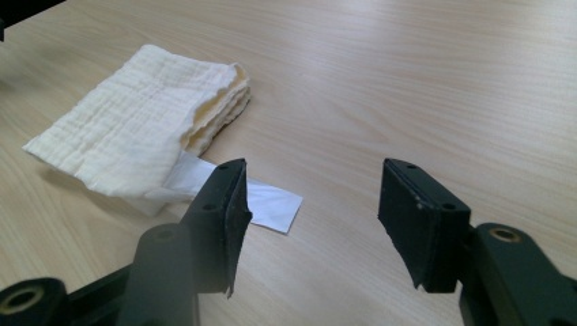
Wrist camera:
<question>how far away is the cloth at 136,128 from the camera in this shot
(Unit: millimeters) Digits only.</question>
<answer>231</answer>
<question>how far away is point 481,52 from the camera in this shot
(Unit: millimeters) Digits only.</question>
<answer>267</answer>
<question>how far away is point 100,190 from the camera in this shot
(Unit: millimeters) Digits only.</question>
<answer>197</answer>
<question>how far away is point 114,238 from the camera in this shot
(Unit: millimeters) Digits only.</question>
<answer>194</answer>
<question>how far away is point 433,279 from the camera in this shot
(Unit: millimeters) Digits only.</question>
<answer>73</answer>
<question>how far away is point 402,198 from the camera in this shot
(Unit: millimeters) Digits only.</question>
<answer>84</answer>
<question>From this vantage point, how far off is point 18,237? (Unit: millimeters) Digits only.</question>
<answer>205</answer>
